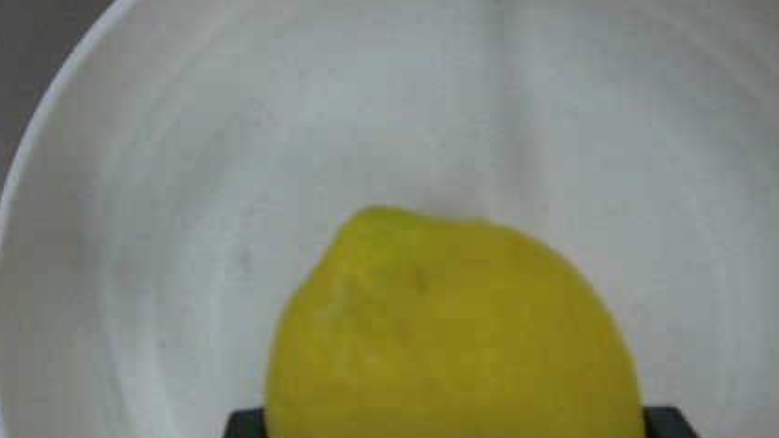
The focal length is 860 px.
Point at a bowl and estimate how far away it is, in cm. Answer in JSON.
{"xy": [553, 48], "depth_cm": 18.0}
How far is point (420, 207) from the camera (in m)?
0.189
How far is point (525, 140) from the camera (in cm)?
18.4
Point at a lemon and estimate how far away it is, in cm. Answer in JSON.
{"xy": [453, 400], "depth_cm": 12.4}
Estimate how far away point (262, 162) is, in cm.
19.1
